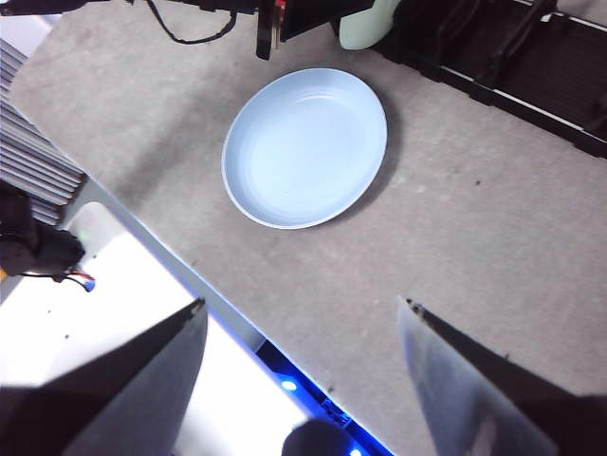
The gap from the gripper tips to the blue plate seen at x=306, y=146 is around 39 cm.
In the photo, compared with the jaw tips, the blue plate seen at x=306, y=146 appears higher.
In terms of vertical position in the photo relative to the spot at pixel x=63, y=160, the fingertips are further down.
